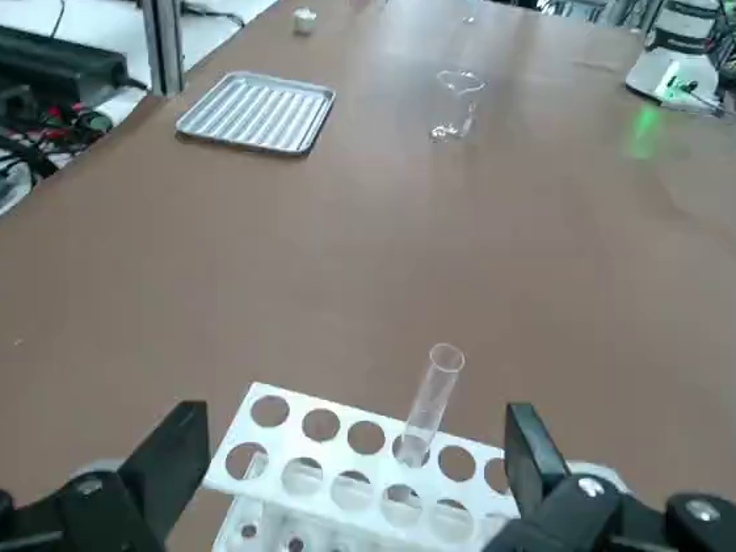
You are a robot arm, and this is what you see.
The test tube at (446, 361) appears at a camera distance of 27.3 cm.
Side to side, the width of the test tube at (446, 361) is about 1.7 cm.
